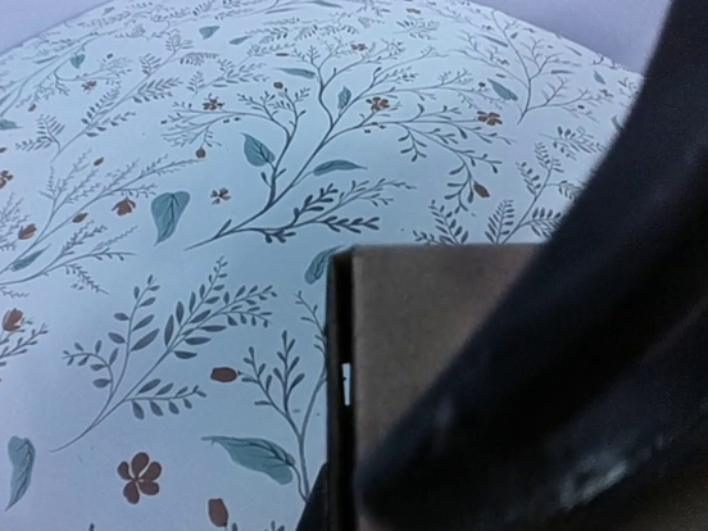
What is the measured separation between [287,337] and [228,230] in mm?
61

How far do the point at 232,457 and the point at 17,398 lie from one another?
9.1cm

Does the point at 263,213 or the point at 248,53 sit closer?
the point at 263,213

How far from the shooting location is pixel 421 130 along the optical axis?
0.832ft

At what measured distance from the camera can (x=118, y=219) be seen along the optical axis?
7.43 inches

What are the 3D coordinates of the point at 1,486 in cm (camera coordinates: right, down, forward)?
(-12.6, 8.0, 10.8)

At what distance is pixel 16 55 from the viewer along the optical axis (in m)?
0.306

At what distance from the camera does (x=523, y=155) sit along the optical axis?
0.250m

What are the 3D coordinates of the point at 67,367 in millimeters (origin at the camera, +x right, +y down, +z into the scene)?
(-111, 40, 141)

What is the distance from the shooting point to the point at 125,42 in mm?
313

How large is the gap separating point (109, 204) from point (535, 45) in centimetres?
40.8

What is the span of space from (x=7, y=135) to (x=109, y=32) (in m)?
0.166

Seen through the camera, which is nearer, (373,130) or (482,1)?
(373,130)

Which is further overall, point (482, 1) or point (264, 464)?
point (482, 1)

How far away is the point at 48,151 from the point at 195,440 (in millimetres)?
205

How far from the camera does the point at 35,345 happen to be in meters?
0.144

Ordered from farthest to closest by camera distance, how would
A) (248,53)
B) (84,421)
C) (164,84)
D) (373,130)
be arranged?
(248,53)
(164,84)
(373,130)
(84,421)

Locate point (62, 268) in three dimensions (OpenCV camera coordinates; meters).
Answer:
(-0.132, 0.002, 0.169)

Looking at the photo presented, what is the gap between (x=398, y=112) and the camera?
264mm

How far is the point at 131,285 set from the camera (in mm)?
168

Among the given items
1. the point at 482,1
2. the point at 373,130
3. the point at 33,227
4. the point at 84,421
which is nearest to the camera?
the point at 84,421

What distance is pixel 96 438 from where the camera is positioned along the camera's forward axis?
0.418 feet

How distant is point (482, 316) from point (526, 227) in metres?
0.174
